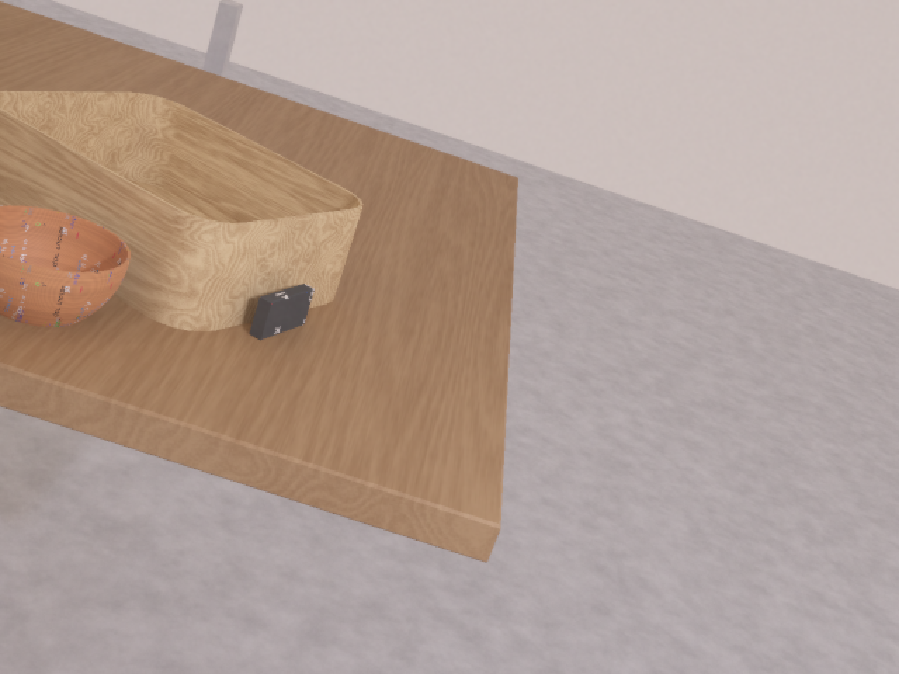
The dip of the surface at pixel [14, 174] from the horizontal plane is 90 degrees.
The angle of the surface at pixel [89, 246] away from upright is 13 degrees.
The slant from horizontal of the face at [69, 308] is 65 degrees.
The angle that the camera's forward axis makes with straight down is 69 degrees.
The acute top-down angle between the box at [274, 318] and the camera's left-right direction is 63 degrees.
